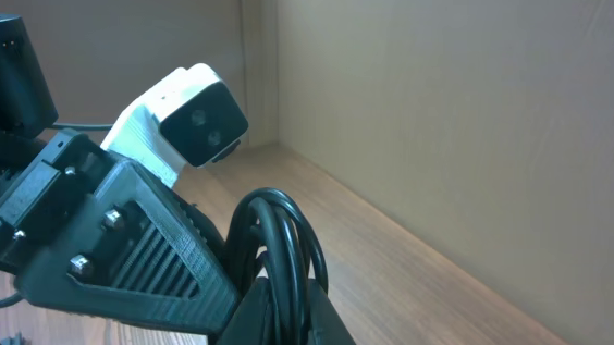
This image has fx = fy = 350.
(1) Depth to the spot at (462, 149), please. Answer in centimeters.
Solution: 65.7 centimeters
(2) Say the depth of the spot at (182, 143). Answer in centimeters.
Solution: 19.1 centimeters
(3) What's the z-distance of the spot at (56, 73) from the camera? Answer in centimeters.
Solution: 75.1 centimeters
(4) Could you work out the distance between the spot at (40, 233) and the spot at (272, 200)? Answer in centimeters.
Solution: 10.6 centimeters
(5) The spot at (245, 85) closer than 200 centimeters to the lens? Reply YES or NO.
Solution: YES
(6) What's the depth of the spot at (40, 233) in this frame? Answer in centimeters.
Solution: 14.1 centimeters
